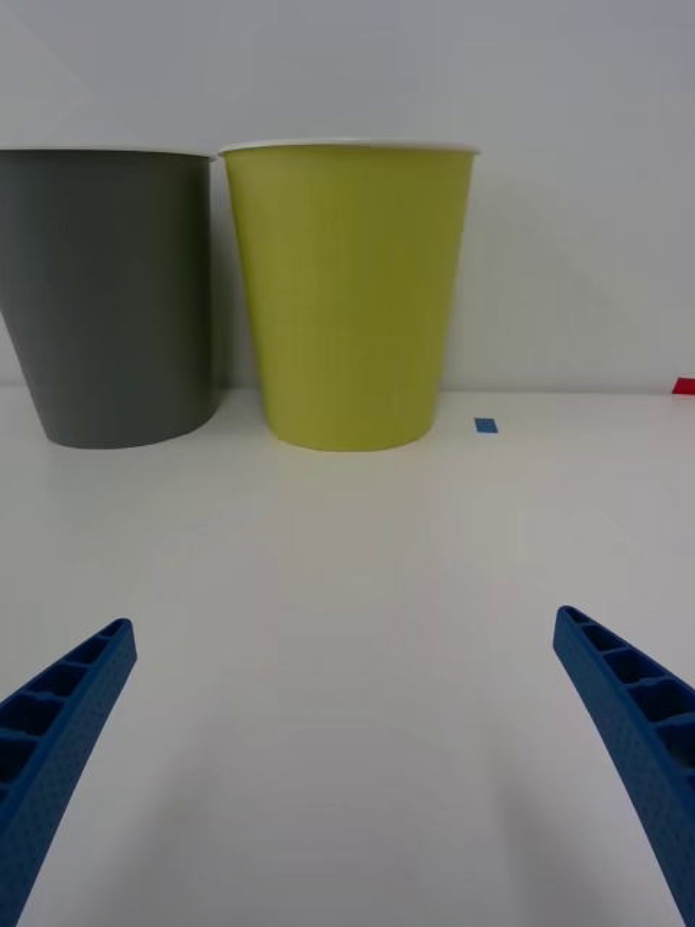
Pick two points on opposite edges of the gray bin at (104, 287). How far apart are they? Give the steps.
True size ≈ 22.9 cm
Edge pixels: (103, 149), (108, 446)
Size in pixels = √((108 - 103)² + (446 - 149)²) = 297 px
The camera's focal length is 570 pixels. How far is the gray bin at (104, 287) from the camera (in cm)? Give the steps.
Depth = focal length × true size / size in pixels = 570 × 22.9 / 297 = 43.9 cm
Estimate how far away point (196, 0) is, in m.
0.50
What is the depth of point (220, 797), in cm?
20.4
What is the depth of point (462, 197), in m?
0.43
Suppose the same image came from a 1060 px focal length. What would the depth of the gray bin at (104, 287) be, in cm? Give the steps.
Depth = focal length × true size / size in pixels = 1060 × 22.9 / 297 = 81.7 cm
